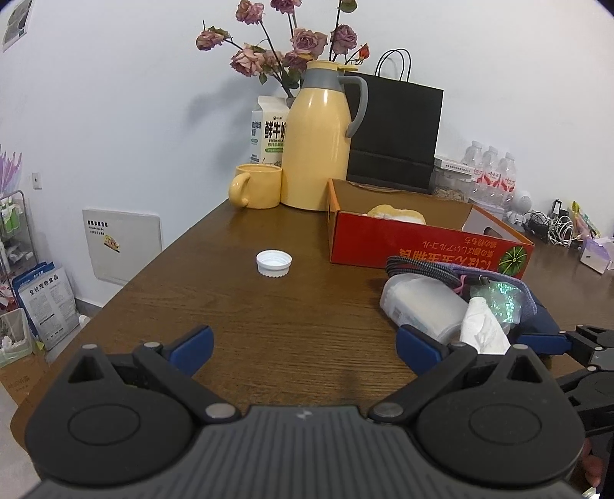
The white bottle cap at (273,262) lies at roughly 12.9 inches from the camera.
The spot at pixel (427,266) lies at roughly 10.1 inches from the camera.
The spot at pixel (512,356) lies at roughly 2.9 inches from the camera.
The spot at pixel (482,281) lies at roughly 9.8 inches from the camera.
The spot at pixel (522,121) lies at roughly 25.0 inches from the camera.
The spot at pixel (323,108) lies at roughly 19.5 inches from the camera.
